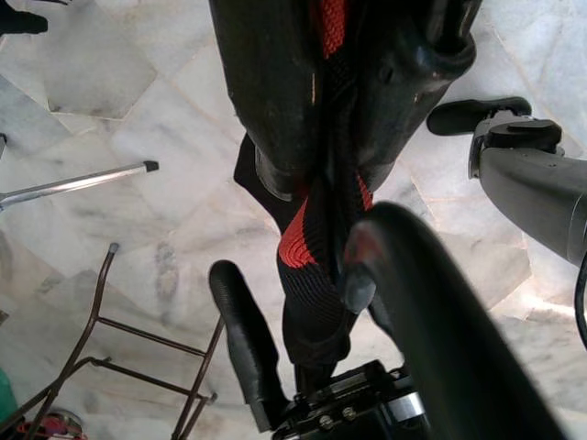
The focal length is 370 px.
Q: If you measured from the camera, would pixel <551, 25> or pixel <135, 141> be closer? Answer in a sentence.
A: That would be pixel <551, 25>.
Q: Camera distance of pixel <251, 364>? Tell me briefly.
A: 6.4 inches.
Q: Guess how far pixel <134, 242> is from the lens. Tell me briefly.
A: About 42.5 inches from the camera.
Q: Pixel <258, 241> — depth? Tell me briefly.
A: 39.4 inches or so.
